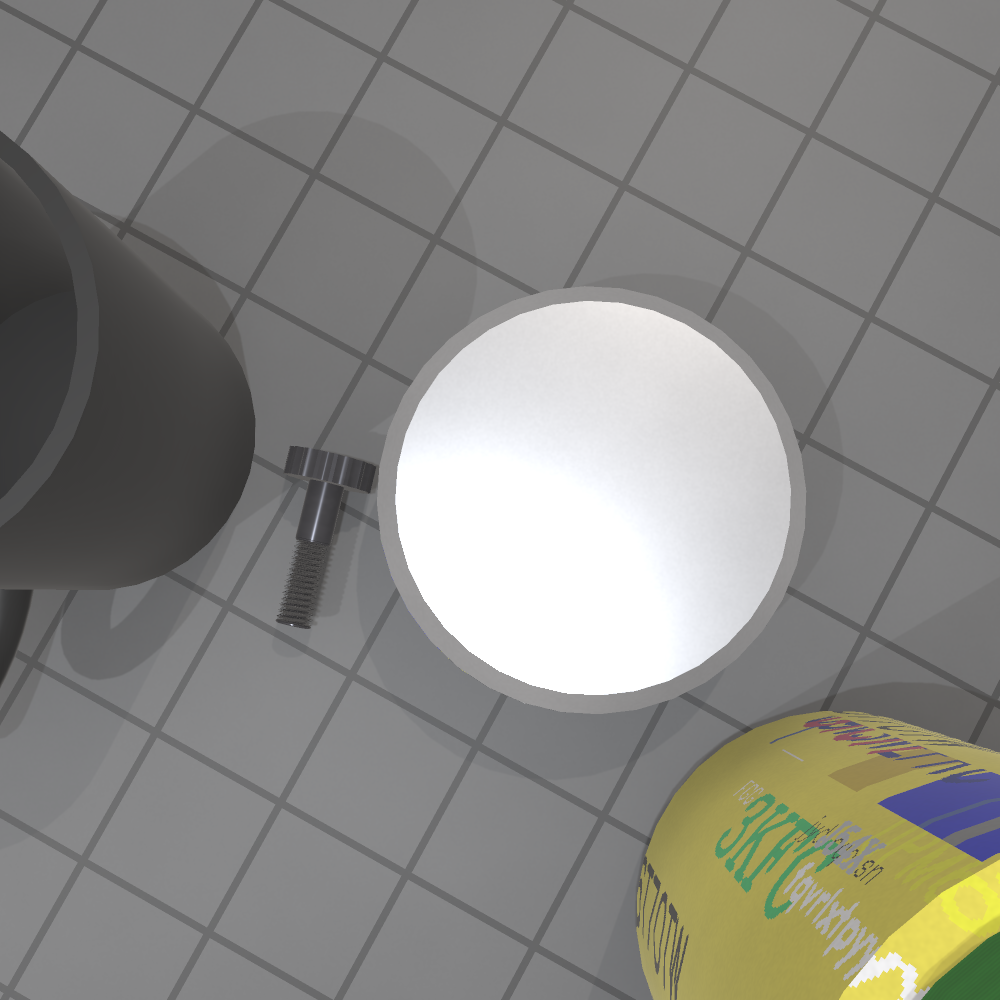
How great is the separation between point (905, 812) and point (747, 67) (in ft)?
0.597

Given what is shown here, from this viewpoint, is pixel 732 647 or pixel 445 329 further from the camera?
pixel 445 329

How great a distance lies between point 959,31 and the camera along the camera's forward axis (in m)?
0.271

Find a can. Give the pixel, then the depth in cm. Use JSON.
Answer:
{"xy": [591, 500], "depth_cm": 22.7}

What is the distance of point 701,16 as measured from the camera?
271 millimetres

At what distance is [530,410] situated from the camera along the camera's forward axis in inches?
9.00

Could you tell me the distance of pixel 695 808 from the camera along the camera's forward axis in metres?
0.229

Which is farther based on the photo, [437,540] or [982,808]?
[437,540]

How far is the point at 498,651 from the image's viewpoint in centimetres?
22.5

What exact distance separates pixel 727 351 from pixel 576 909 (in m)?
0.124

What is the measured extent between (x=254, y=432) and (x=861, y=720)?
5.66 inches

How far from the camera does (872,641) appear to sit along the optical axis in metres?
0.260

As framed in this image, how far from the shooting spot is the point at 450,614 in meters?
0.225

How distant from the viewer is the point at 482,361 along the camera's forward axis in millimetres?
229

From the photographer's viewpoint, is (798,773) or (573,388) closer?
(798,773)

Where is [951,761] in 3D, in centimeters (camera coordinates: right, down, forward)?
(6.9, 4.0, 17.8)

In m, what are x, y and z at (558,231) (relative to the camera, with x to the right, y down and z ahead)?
(0.013, -0.061, 0.267)

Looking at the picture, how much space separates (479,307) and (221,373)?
0.205ft
